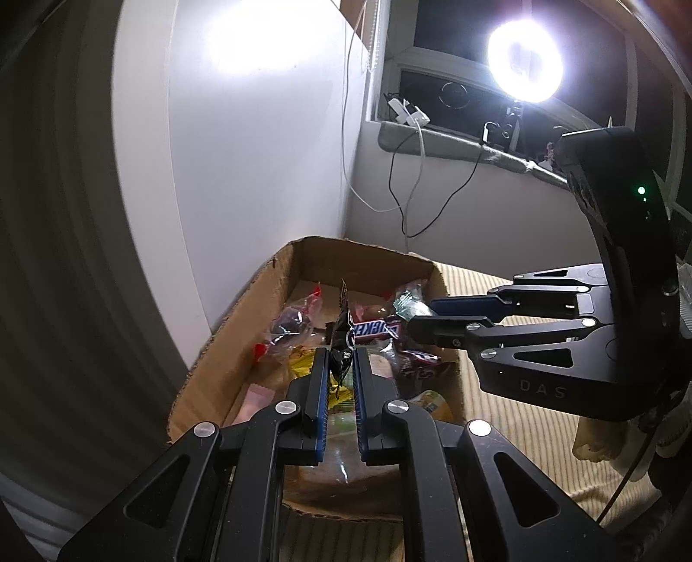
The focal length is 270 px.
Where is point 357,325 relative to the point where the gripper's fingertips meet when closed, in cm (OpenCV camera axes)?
(1.6, 0.1, 11.4)

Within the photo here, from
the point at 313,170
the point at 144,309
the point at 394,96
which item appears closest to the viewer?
the point at 144,309

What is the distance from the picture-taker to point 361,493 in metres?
0.137

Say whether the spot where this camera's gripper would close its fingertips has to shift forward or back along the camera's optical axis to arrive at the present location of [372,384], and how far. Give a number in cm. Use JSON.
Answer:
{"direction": "back", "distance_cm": 3.7}

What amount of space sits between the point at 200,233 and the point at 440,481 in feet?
0.573

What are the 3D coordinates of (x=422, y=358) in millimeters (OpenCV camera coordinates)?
(60, 52, 185)

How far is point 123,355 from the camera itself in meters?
0.183

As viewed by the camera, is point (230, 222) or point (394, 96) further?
point (394, 96)

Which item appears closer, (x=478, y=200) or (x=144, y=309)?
(x=144, y=309)

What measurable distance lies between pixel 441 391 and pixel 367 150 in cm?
62.9

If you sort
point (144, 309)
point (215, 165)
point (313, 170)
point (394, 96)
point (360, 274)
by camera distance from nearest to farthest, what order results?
point (144, 309)
point (215, 165)
point (360, 274)
point (313, 170)
point (394, 96)

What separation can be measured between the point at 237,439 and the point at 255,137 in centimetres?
20.8

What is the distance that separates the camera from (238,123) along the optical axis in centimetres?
15.4

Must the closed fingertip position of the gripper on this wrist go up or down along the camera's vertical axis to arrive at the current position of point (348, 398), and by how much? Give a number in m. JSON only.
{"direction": "down", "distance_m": 0.035}

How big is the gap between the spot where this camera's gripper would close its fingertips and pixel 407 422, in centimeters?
6.5

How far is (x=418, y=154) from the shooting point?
0.600 metres

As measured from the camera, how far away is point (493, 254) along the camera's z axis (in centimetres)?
70.3

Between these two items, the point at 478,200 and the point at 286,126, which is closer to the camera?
the point at 286,126

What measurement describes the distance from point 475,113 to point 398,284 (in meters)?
1.398

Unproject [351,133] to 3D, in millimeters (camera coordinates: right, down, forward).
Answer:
(24, -339, 517)

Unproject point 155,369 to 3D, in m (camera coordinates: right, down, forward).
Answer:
(-0.152, 0.068, 0.173)

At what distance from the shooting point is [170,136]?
100 mm

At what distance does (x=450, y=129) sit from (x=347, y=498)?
1.571m

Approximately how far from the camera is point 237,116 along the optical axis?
0.150m

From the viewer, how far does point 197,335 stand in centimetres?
15.9

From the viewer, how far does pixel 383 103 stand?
772 mm

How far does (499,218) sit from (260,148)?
2.244 ft
